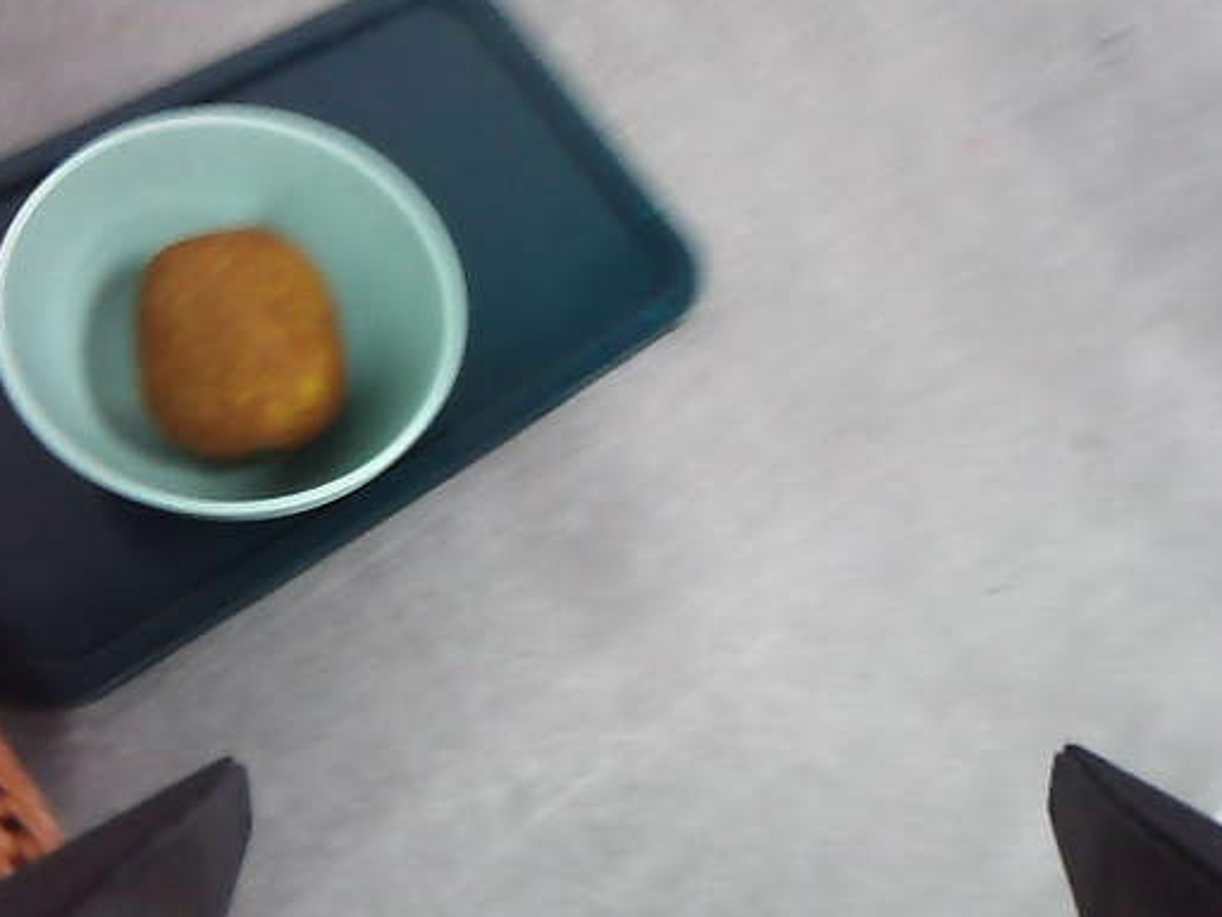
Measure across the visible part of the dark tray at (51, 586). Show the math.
Physical size ≈ 16.9 cm
Edges: (105, 115), (359, 531)
Size in the image = √((359 - 105)² + (531 - 115)²) = 487 px
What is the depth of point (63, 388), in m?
0.30
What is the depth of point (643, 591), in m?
0.37
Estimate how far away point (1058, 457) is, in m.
0.42
